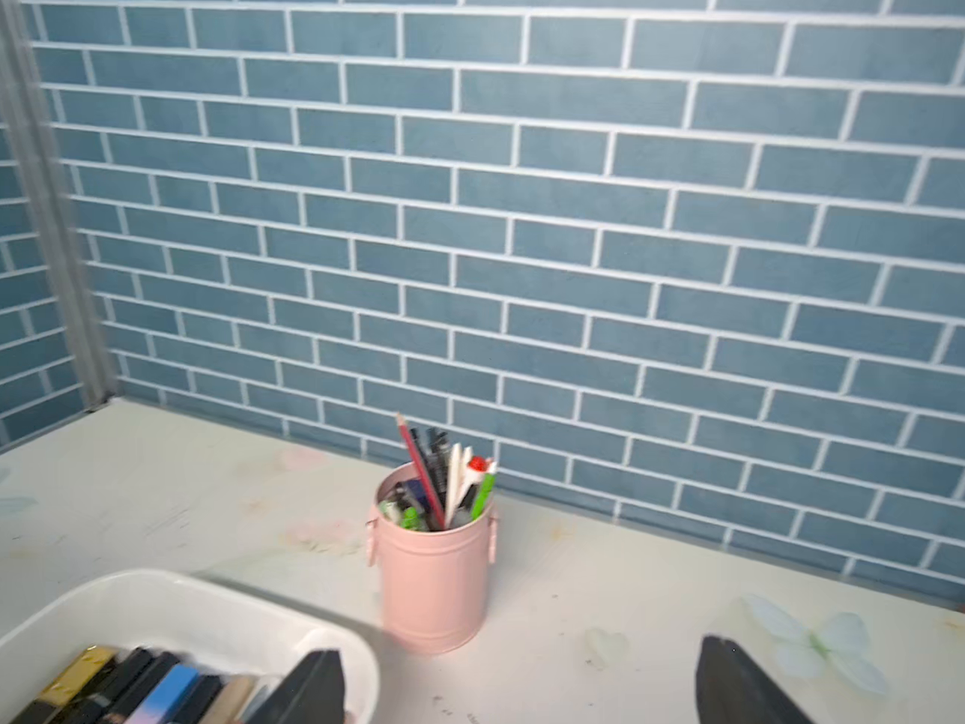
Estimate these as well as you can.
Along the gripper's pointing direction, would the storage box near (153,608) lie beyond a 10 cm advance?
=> yes
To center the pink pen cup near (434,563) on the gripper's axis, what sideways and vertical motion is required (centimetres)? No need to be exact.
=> To line the gripper up with the pink pen cup near (434,563) in its own frame, it should move 6 cm left and 21 cm down.
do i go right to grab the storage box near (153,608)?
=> no
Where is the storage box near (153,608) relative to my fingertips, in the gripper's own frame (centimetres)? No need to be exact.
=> In the end effector's own frame, reaching the storage box near (153,608) takes a move of 29 cm left, 25 cm down and 22 cm forward.
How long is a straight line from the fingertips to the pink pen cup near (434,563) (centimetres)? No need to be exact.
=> The pink pen cup near (434,563) is 31 cm away.
